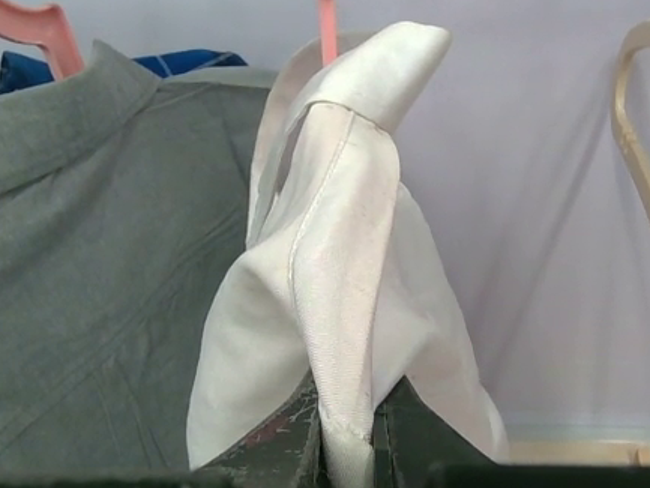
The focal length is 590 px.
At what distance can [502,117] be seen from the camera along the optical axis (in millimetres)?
490

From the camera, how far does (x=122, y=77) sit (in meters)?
0.32

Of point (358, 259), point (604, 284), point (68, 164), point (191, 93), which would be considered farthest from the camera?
point (604, 284)

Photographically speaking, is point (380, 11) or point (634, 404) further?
point (634, 404)

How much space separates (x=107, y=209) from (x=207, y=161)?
8.7 centimetres

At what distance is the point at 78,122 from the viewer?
11.44 inches

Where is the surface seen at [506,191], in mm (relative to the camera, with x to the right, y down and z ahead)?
(165, -48, 528)

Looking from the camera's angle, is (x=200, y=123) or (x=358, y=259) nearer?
(x=358, y=259)

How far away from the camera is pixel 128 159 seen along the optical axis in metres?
0.33

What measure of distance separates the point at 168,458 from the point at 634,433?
21.25 inches

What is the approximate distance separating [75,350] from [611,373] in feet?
1.81

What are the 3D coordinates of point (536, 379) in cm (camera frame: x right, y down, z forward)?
(24.3, 15.5, 64.9)

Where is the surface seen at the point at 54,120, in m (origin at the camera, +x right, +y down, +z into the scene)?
(-0.121, -0.055, 0.280)

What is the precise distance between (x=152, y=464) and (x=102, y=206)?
15.8cm

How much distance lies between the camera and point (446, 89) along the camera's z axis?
1.598 ft

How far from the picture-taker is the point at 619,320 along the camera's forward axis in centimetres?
58.0

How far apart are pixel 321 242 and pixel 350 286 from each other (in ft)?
0.04

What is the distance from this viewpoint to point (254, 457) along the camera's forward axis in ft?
0.28

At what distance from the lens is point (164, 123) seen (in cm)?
35.7

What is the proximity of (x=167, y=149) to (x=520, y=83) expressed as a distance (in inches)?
11.13

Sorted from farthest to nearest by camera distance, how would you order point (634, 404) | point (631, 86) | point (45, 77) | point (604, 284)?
point (634, 404), point (604, 284), point (631, 86), point (45, 77)

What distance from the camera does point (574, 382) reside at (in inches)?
25.17

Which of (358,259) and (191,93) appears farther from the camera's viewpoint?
(191,93)
